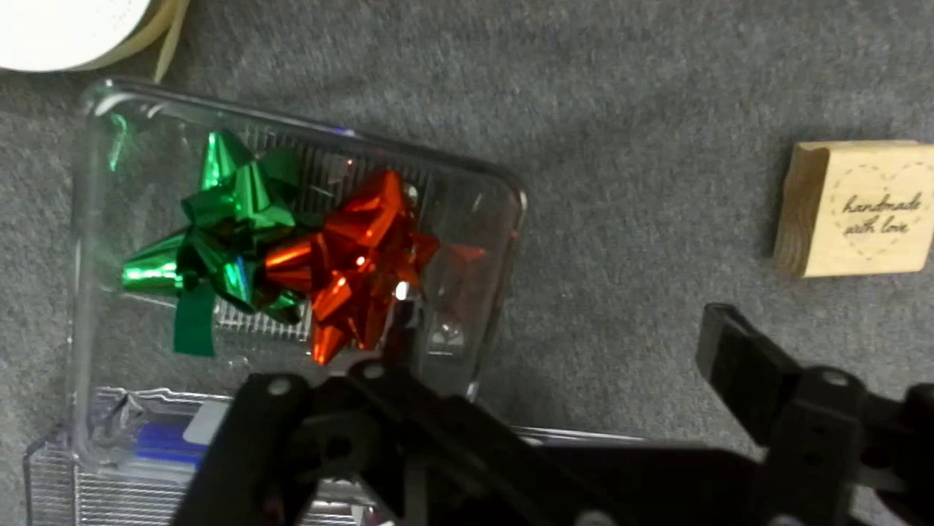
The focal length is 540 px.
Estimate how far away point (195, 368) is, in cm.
21.8
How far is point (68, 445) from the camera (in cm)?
22.1
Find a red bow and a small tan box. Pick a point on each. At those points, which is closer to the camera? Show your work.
Red bow: pixel (351, 263), depth ≈ 15.2 cm
Small tan box: pixel (868, 212), depth ≈ 20.3 cm
Compare the depths: 15.2 < 20.3
Closer: red bow
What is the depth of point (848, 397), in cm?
10.8
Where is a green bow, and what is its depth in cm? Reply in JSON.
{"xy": [240, 189], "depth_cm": 14.4}
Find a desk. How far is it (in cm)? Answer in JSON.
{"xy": [619, 218], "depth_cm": 21.8}
